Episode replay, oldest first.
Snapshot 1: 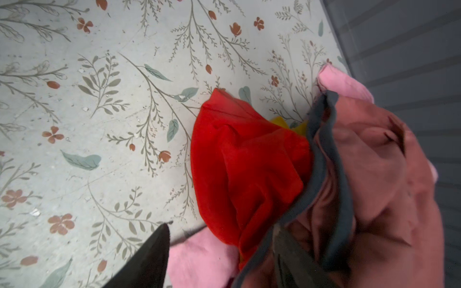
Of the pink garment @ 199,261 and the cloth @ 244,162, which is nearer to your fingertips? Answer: the cloth
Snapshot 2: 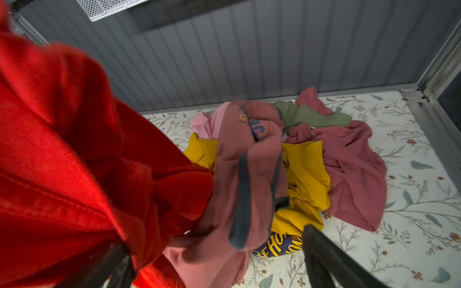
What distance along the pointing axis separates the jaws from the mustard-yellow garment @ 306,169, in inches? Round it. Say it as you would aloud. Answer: eight inches
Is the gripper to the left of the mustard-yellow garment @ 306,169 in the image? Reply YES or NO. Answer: YES
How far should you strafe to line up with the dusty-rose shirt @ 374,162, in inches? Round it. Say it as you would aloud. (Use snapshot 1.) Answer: six inches to the right
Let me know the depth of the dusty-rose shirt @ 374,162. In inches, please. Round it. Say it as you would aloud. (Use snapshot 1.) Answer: six inches
